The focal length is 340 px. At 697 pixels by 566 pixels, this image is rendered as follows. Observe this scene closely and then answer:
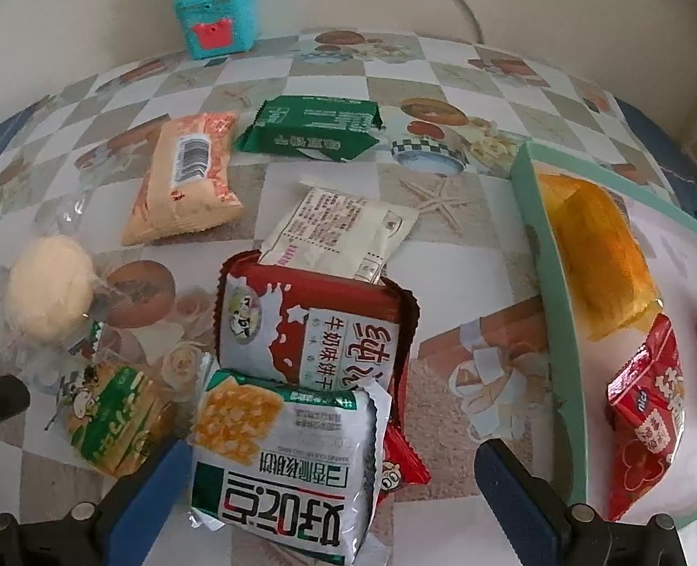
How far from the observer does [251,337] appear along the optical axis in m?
0.115

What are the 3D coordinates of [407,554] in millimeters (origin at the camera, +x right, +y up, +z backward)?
(26, -107, -104)

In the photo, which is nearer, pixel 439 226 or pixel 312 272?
pixel 312 272

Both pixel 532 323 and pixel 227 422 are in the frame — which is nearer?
pixel 227 422

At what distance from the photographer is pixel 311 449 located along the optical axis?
88 mm

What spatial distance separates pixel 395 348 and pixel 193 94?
0.931 feet

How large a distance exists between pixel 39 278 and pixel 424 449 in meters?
0.197

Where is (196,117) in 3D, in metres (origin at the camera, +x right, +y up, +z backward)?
(-0.090, 0.106, -0.178)

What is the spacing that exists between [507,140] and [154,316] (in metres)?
0.269

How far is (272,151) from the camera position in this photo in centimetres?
20.0

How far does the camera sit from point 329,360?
0.375 ft

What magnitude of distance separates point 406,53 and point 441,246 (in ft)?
0.855

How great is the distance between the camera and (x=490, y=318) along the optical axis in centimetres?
15.7

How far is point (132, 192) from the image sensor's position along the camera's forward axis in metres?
0.191

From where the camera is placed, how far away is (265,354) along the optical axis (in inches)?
4.53

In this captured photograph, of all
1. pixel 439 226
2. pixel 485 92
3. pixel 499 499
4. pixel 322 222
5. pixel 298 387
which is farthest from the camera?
pixel 485 92

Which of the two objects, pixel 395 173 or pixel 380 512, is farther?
pixel 395 173

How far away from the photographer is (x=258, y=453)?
0.298ft

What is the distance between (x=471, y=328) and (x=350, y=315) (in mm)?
72

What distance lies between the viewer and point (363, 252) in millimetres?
148

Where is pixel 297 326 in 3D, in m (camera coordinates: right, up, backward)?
(-0.017, -0.015, -0.113)

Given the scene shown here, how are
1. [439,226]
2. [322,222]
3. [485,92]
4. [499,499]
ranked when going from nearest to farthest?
[499,499] → [322,222] → [439,226] → [485,92]

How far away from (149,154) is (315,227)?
159 mm
